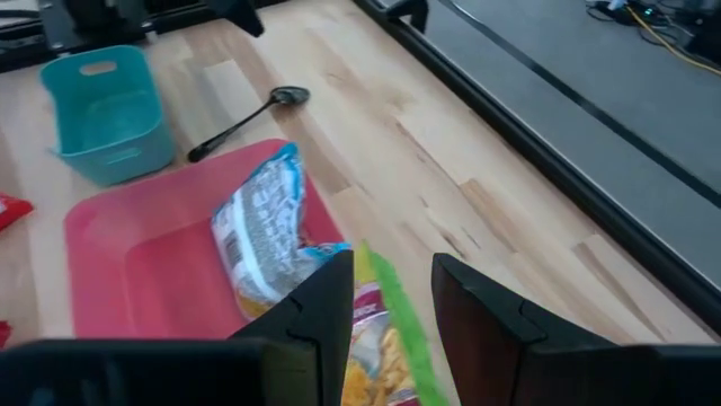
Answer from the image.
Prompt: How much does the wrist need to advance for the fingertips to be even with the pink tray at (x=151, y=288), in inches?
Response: Approximately 6.9 in.

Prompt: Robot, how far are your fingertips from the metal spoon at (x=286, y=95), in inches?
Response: Approximately 15.5 in.

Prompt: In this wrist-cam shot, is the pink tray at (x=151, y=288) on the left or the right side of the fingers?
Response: Left.

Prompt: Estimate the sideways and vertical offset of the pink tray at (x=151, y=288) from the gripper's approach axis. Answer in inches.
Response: Left 7.6 in and down 4.9 in.

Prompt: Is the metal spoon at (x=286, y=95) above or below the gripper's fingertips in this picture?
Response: Above.

